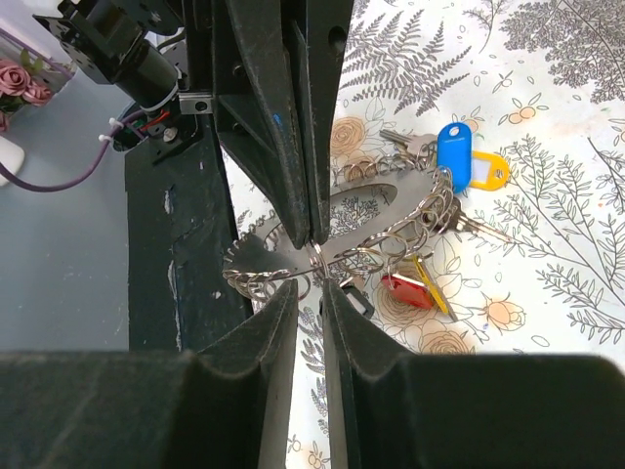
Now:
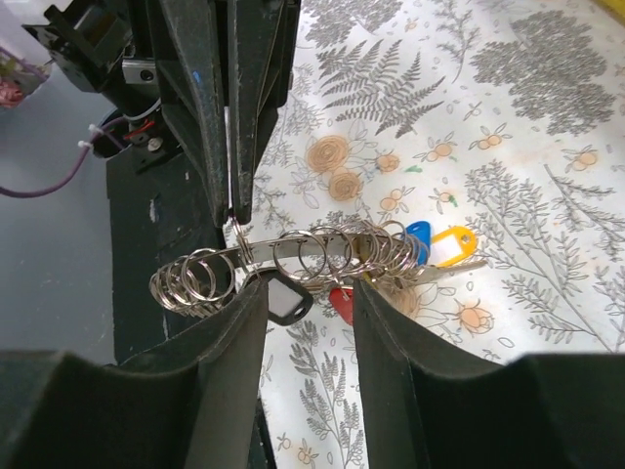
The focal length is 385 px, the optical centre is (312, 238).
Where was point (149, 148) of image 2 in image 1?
[165, 138]
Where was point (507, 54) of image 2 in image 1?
[543, 15]
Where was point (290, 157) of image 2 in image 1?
hidden
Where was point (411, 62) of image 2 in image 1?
[434, 32]
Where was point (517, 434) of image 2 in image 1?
on the gripper
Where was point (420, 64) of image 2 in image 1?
[444, 35]
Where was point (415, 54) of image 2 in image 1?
[438, 23]
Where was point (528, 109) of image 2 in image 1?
[569, 76]
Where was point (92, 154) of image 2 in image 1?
[112, 148]
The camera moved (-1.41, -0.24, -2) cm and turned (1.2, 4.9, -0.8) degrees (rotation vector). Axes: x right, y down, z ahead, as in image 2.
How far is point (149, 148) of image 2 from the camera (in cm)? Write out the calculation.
In image 1: (165, 138)
Lens distortion: small
With the camera's turn undone = (165, 138) rotated by (-1.2, -4.9, 0.8) degrees = (128, 141)
Shift in x = 128 - 149 = -21 px
Pixels from centre = 128 - 312 = -184 px
Depth = (focal length * move right - pixels from centre * move ahead) / shift = (385 * (-1.41) - (-184) * (-2)) / (-21) = (-542.85 - 368) / (-21) = -910.85 / (-21) = 43.4 cm
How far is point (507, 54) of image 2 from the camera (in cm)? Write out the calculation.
In image 1: (543, 15)
Lens distortion: small
With the camera's turn undone = (543, 15) rotated by (-1.2, -4.9, 0.8) degrees = (501, 38)
Shift in y = 38 - 54 = -16 px
Pixels from centre = 38 - 238 = -200 px
Depth = (focal length * move down - pixels from centre * move ahead) / shift = (385 * (-0.24) - (-200) * (-2)) / (-16) = (-92.4 - 400) / (-16) = -492.4 / (-16) = 30.8 cm
